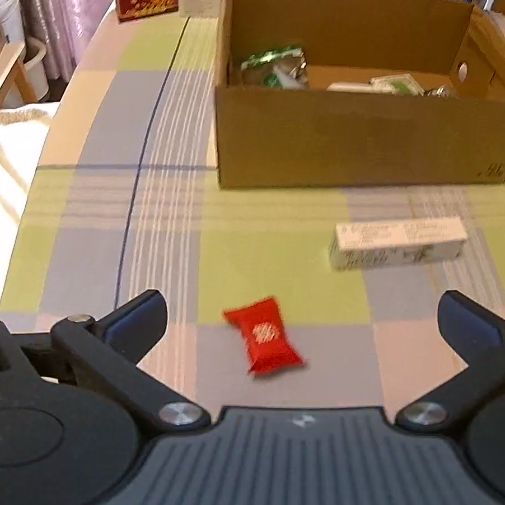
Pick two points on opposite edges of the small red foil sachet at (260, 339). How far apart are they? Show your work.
Actual span ≈ 3.4 cm
Edge pixels: (244, 347), (285, 328)
Span in pixels = sqrt((285 - 244)^2 + (347 - 328)^2) = 45 px
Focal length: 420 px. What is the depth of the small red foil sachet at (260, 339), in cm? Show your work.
Distance = focal length * actual span / span in pixels = 420 * 3.4 / 45 = 31.7 cm
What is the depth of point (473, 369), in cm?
7.2
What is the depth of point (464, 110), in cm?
35.4
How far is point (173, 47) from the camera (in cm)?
54.9
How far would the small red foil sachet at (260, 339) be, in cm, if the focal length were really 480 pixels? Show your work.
Distance = focal length * actual span / span in pixels = 480 * 3.4 / 45 = 36.3 cm
